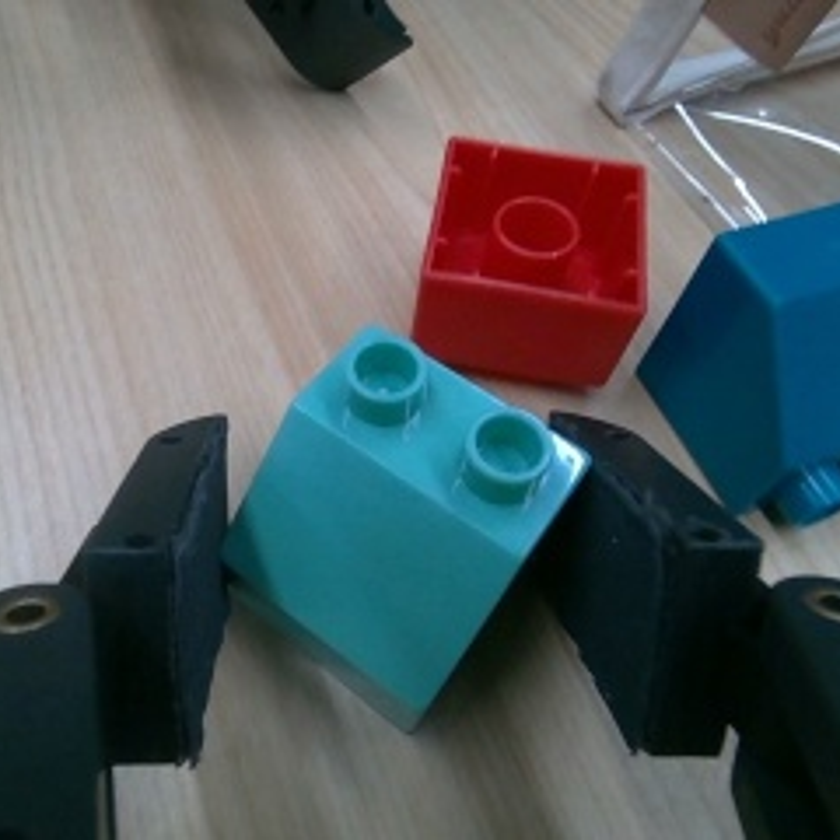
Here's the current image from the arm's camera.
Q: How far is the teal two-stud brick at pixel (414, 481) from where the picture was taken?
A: 74 mm or so.
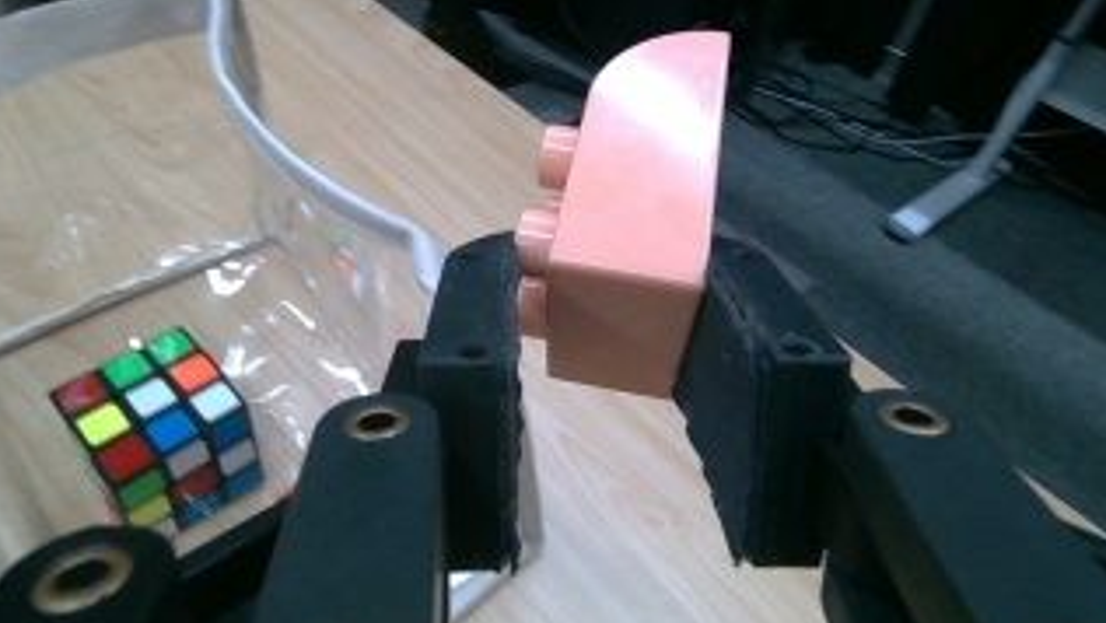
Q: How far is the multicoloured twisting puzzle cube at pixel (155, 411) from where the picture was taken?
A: 294 mm or so.
